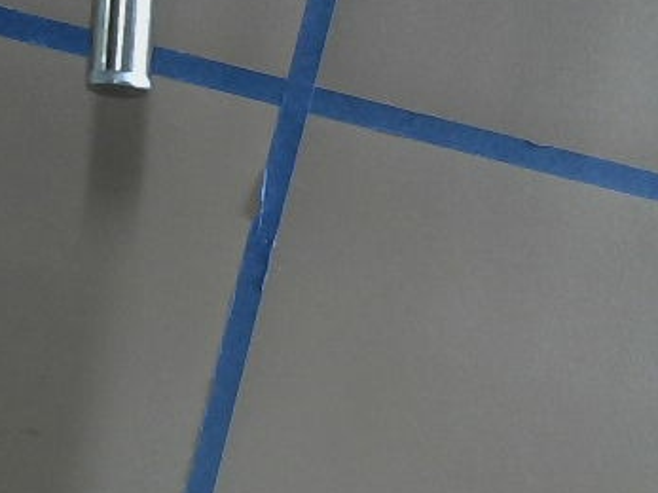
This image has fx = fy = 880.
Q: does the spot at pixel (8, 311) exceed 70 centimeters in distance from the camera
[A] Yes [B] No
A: B
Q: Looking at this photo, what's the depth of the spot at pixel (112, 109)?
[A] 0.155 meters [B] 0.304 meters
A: B
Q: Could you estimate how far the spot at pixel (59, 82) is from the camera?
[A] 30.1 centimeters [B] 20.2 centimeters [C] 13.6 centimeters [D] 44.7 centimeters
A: A
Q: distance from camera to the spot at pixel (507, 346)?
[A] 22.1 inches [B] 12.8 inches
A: B
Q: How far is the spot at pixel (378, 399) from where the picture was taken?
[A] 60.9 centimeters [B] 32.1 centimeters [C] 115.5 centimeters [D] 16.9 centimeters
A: B
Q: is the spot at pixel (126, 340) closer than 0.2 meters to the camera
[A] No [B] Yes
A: A
